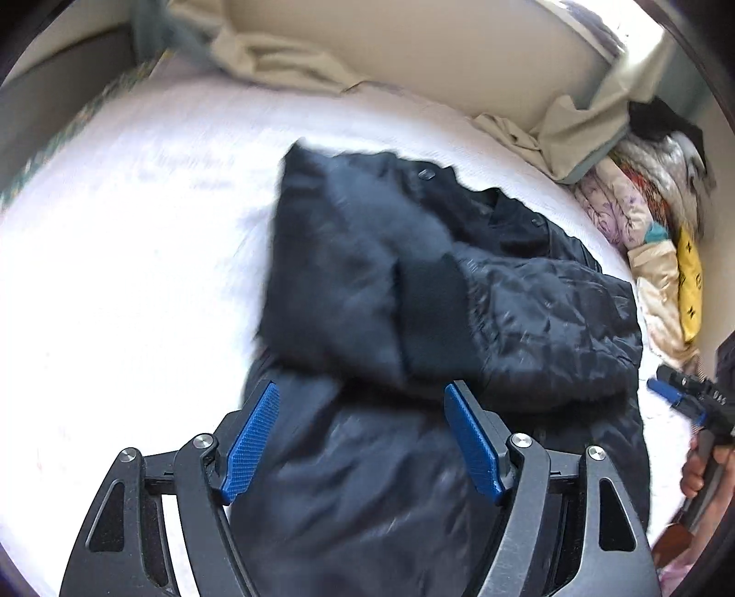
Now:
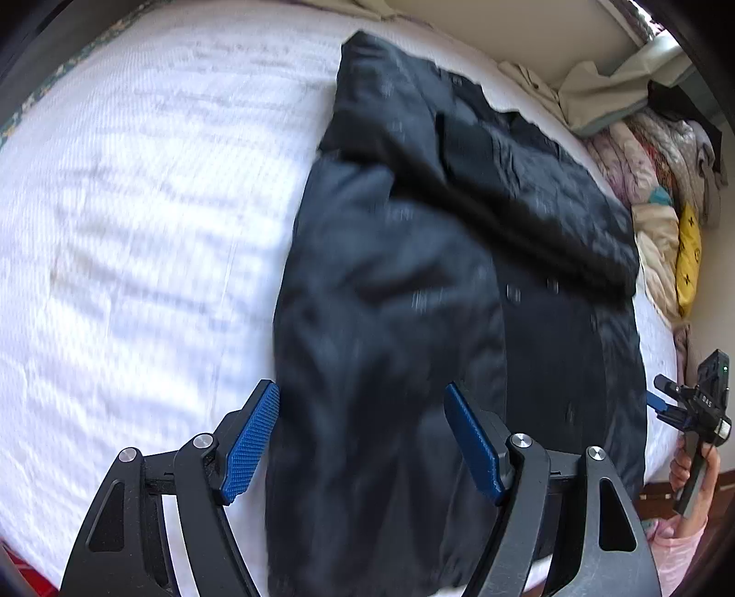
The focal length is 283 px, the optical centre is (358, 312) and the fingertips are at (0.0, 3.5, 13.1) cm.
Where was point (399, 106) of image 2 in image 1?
[339, 280]
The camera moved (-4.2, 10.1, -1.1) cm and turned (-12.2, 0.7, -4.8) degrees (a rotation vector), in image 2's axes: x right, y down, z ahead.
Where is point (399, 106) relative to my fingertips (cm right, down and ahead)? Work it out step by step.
Same point in image 1: (339, 280)
Lens distortion: too large to triangulate
Depth by eye ≈ 17.8 cm
Right of the camera ≈ 3.2 cm
Down from the camera ≈ -16.2 cm
Offset = (right, down, depth) - fingertips = (3.2, -16.2, 17.8) - (0.0, 3.5, 13.1) = (3.2, -19.7, 4.7) cm
Is that point where the fingertips would close? no
